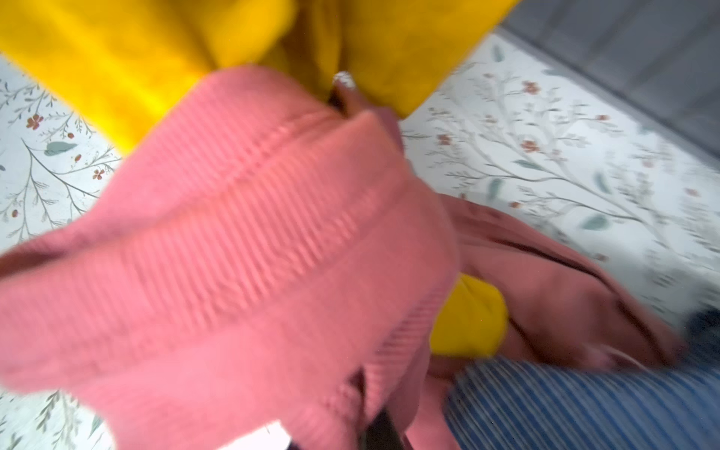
**Question:** Which way and how far, horizontally and vertically, to line the fingers up with the cloth @ (646, 410)? Report lengths in cm. No need to be exact. Say it as you would aloud.
**Answer:** Thirteen centimetres to the right, three centimetres down.

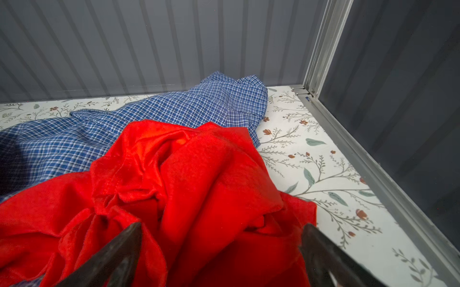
**Question:** Which way and how far, horizontally and vertically, to line the fingers up with the cloth @ (184, 180)? Report lengths in cm. No need to be exact. Say it as you would aloud.
**Answer:** Three centimetres to the left, one centimetre up.

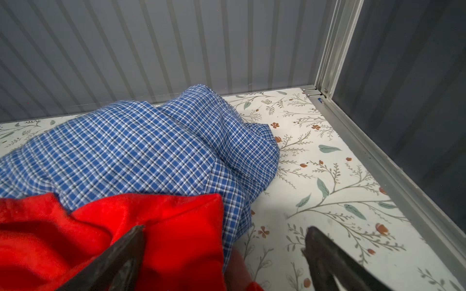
**Question:** Which way and how far, horizontally and vertically, to line the fingers up with the cloth @ (183, 148)? Report lengths in cm. No need to be exact. Say it as you would aloud.
**Answer:** Three centimetres to the left, two centimetres up.

